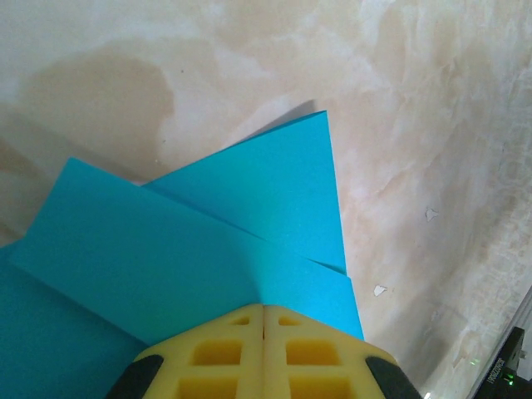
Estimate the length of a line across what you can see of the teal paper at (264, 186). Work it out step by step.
Real span ≈ 3.2 cm
Edges: (245, 230), (293, 121)
Apparent span = √((293 - 245)² + (230 - 121)²) = 119 px
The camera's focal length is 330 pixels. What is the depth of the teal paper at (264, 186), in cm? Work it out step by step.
Distance = focal length · real span / apparent span = 330 · 3.2 / 119 = 8.9 cm
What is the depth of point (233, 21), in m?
0.072
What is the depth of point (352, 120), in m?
0.108
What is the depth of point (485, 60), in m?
0.176
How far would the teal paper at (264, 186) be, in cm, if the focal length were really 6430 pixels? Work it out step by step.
Distance = focal length · real span / apparent span = 6430 · 3.2 / 119 = 172.9 cm
